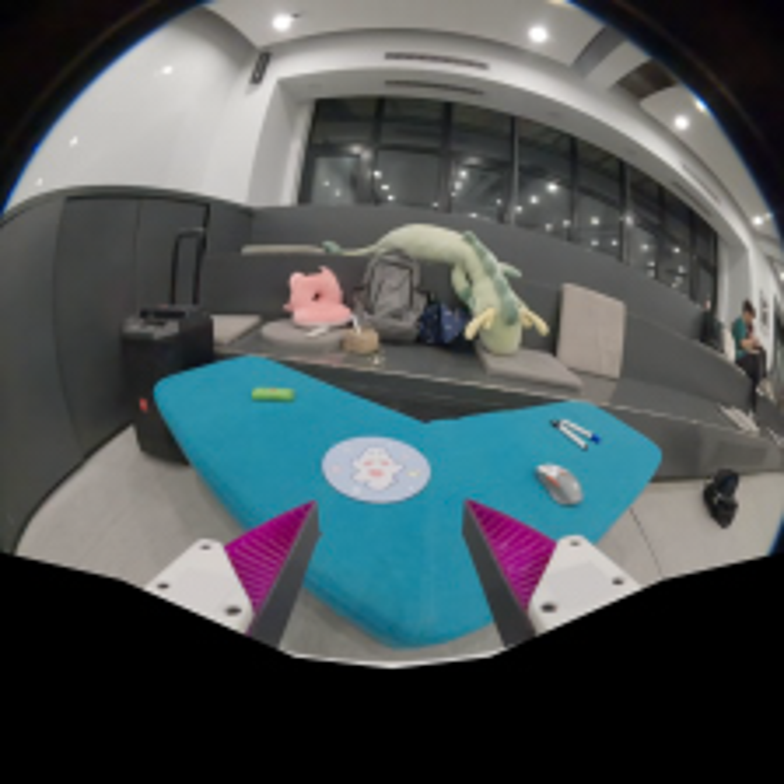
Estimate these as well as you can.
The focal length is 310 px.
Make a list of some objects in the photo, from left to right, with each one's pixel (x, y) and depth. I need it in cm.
black rolling speaker: [162, 341], 74.6 cm
beige seat cushion: [225, 327], 132.4 cm
pink plush toy: [316, 299], 150.2 cm
small brown box: [355, 341], 123.3 cm
round white mouse pad: [369, 470], 54.3 cm
gray backpack: [390, 299], 138.8 cm
dark blue bag: [439, 327], 141.2 cm
green dragon plush toy: [502, 316], 120.9 cm
beige seat cushion: [526, 365], 125.0 cm
silver computer mouse: [561, 484], 50.2 cm
beige seat cushion: [593, 327], 140.4 cm

